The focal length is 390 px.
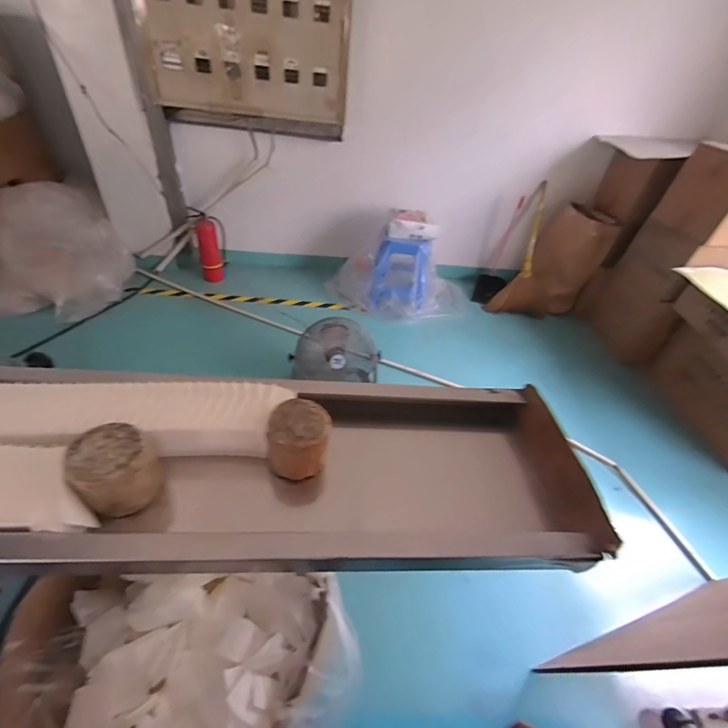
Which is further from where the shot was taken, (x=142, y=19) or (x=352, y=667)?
(x=142, y=19)

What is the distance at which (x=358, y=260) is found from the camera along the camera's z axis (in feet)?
8.744

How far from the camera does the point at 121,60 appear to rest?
195.0 centimetres

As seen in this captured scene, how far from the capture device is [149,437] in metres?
0.554

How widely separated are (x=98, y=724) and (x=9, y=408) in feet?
1.998

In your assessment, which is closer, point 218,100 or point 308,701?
point 308,701

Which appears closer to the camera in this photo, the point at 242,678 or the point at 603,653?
the point at 242,678

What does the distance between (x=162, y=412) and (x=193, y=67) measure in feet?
7.248

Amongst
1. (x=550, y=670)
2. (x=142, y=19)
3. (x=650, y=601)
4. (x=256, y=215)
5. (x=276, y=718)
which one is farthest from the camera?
(x=256, y=215)

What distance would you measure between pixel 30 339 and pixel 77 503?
2133 mm

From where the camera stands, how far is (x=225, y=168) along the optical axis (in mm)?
2463

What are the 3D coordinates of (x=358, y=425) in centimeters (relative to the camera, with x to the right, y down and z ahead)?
(-1.0, 12.5, 78.9)

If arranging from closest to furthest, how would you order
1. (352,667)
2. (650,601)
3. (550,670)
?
1. (352,667)
2. (550,670)
3. (650,601)

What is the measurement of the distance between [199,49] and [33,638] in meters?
2.434

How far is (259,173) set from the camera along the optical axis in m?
2.500

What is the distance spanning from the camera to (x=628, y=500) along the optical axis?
5.947ft

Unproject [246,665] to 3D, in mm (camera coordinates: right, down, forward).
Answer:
(-229, 586, 753)

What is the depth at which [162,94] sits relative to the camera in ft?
6.846

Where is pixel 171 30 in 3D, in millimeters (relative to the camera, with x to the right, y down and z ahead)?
(-942, -1630, 1893)

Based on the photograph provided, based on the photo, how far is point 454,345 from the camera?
8.865 ft

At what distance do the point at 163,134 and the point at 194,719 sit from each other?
8.899 ft

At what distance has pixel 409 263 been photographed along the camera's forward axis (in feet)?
8.076

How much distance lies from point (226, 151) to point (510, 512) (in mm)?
2548
